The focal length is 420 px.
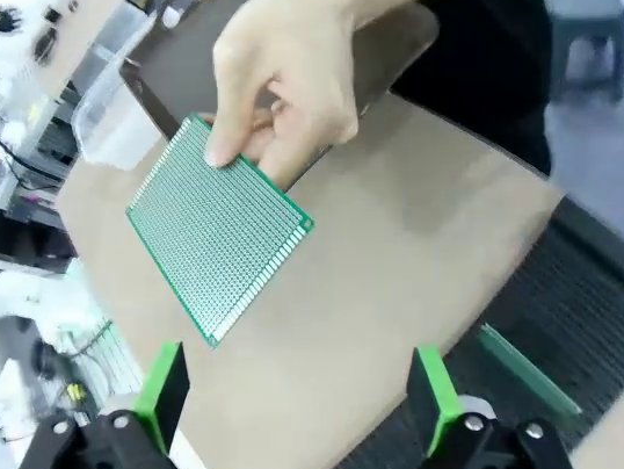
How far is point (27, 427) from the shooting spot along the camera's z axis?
0.965 m

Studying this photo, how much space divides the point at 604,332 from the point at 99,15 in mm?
1988

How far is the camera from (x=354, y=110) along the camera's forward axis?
26.6 cm

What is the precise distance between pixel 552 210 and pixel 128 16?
84.46 inches

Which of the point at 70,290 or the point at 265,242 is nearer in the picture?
the point at 265,242

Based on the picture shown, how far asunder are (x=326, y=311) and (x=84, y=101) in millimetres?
690

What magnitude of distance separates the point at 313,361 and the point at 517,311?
254 millimetres

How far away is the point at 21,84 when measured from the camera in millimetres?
1811

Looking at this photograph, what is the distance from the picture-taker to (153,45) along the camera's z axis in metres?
0.558

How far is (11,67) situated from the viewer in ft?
6.735

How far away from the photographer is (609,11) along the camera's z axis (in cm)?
83.9

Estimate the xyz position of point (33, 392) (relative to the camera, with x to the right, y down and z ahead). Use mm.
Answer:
(-871, 499, 1030)

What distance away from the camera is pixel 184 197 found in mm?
273

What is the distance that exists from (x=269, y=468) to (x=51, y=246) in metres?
2.475

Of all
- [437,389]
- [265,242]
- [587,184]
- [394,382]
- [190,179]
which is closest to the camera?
[437,389]

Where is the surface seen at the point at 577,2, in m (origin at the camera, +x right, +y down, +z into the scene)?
(0.775, -0.667, 0.893)

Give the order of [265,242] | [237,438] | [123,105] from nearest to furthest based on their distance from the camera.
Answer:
1. [265,242]
2. [237,438]
3. [123,105]

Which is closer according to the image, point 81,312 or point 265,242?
point 265,242

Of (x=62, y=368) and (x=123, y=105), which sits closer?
(x=123, y=105)

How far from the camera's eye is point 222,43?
22.7 centimetres

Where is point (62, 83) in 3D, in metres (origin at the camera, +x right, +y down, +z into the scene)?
(-1.065, -0.658, 1.477)

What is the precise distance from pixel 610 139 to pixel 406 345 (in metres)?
1.255

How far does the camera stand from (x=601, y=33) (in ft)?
2.983
